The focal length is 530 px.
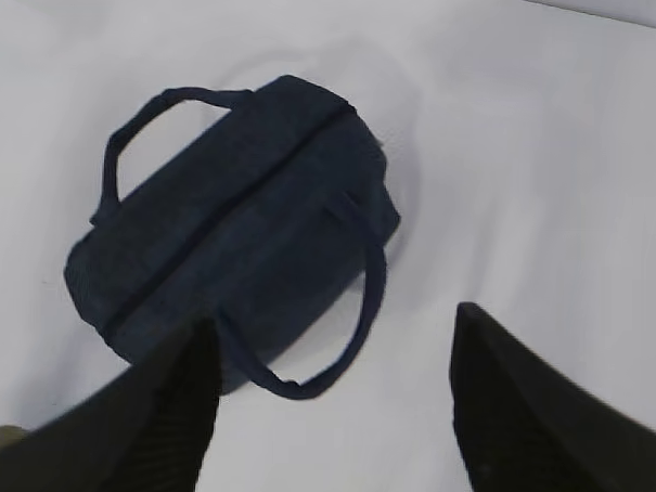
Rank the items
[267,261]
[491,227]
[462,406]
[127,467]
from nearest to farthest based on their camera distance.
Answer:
[127,467] → [462,406] → [267,261] → [491,227]

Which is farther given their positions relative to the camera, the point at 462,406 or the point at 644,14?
the point at 644,14

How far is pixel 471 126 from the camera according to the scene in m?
0.55

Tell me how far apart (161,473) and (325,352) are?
421 mm

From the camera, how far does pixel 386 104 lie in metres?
0.57

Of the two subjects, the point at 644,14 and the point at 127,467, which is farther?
the point at 644,14

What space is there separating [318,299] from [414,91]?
279 mm

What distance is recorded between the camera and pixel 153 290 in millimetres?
347

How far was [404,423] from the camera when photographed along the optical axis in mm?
475

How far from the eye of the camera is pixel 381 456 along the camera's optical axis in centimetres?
47.0

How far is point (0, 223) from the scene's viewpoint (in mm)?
578

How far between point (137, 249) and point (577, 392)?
316mm

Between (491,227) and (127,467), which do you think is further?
(491,227)

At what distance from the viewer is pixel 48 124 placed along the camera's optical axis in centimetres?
61.0

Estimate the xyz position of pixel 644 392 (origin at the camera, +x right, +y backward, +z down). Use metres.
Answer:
(0.270, -0.457, 0.125)

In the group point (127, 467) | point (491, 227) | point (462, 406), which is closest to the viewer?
point (127, 467)

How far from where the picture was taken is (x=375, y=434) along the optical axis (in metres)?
0.48

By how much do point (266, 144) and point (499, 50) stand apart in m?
0.34

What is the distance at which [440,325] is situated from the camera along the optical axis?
49.4 cm

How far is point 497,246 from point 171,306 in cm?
31.1

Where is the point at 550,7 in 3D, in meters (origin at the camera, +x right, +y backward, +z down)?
(0.242, -0.573, -0.260)

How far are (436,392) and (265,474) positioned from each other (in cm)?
16.7

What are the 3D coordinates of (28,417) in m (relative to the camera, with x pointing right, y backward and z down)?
(-0.282, -0.516, 0.162)
